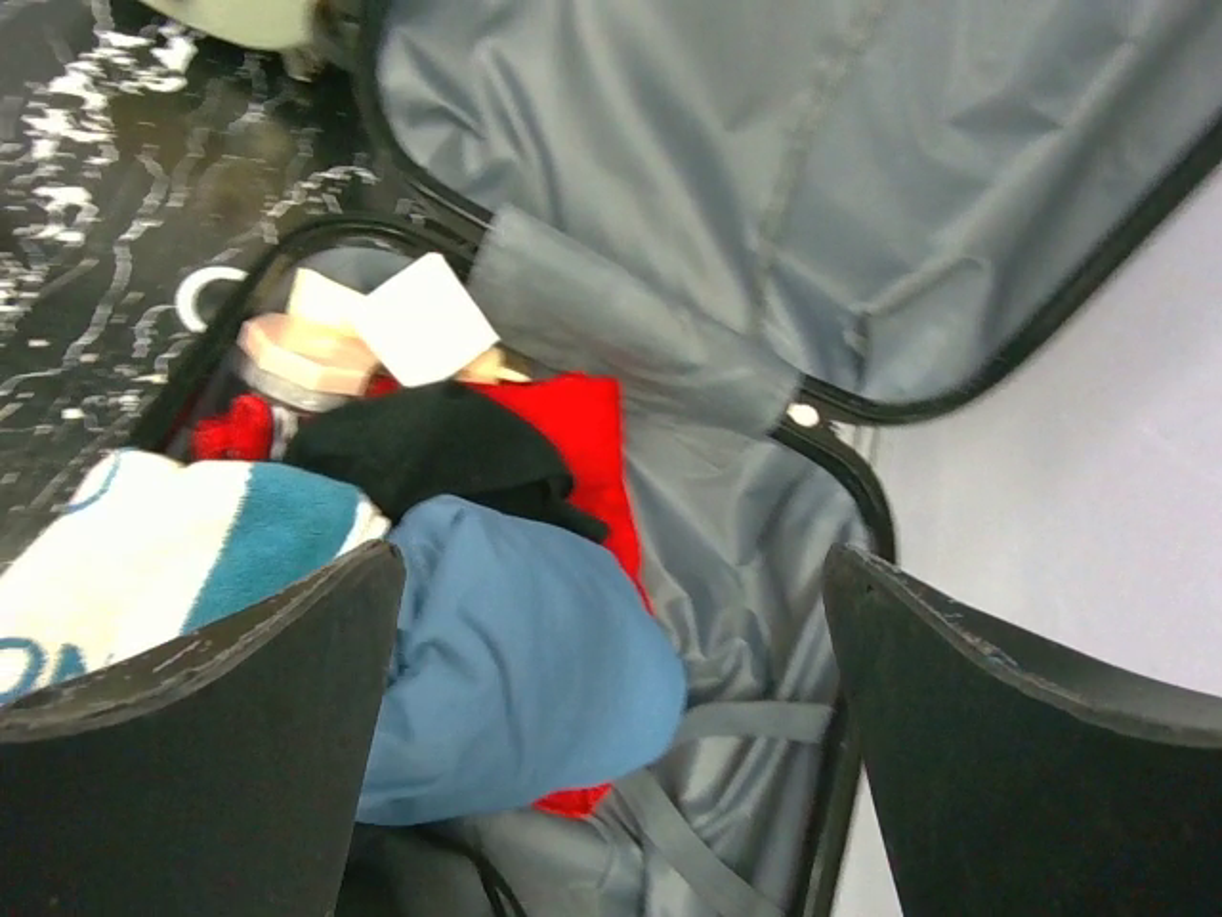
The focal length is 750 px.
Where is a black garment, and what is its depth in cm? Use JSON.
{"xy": [409, 447], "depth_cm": 35.3}
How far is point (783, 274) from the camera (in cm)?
50.2
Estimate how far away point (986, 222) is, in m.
0.484
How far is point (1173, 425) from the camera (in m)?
0.421
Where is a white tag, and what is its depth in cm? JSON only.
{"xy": [422, 323], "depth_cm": 39.4}
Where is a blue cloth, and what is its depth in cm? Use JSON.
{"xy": [537, 679], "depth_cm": 30.2}
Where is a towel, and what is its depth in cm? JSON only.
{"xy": [163, 545], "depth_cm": 27.0}
